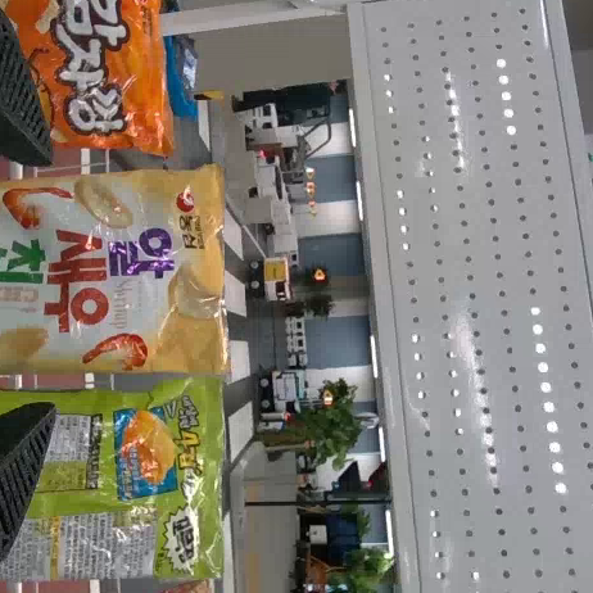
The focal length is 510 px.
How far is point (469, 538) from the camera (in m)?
0.406
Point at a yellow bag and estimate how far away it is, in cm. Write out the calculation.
Position in the image: (72, 272)
Opposite edges: (78, 176), (81, 371)
Span in pixels = sqrt((81 - 78)**2 + (371 - 176)**2) = 195 px
Real span ~ 16.0 cm
Depth = focal length * real span / span in pixels = 510 * 16.0 / 195 = 41.8 cm
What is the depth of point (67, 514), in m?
0.369
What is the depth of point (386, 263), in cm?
44.0
